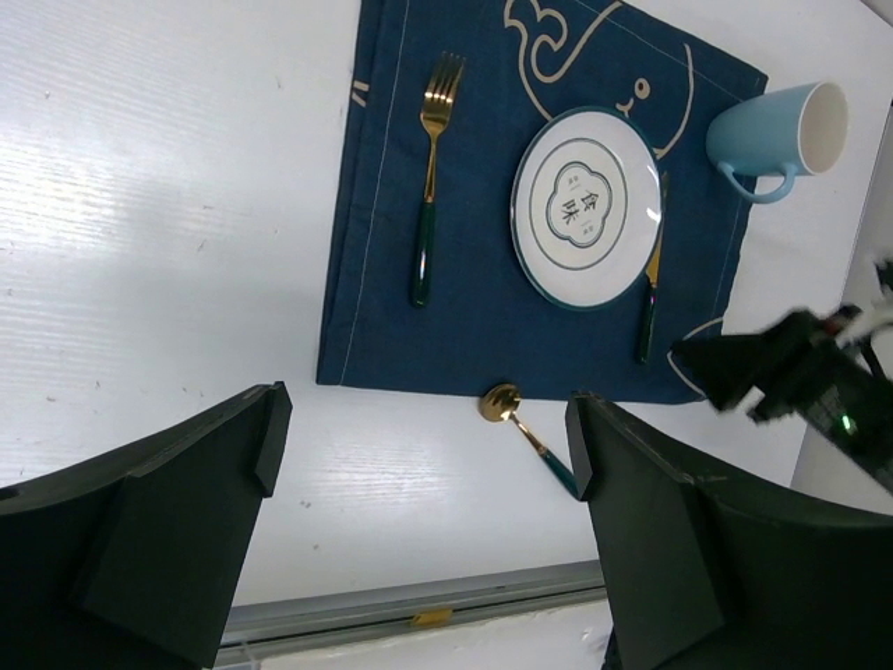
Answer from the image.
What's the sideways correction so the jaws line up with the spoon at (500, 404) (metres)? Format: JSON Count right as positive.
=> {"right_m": 0.052}
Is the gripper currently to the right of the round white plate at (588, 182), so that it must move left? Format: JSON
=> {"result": false}
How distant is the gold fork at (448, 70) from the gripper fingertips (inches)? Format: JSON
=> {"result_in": 13.7}
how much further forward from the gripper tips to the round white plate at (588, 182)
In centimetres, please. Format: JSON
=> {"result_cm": 34.9}
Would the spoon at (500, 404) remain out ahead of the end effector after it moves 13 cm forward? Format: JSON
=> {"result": true}
